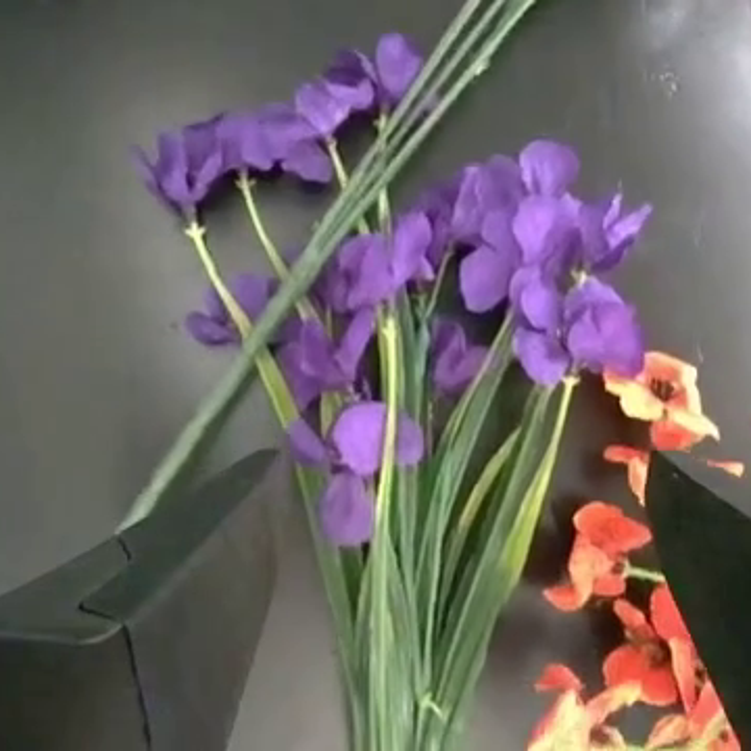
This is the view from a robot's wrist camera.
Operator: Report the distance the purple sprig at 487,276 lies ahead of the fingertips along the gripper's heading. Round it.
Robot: 8 centimeters
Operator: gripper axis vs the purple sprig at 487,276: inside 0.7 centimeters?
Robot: nope
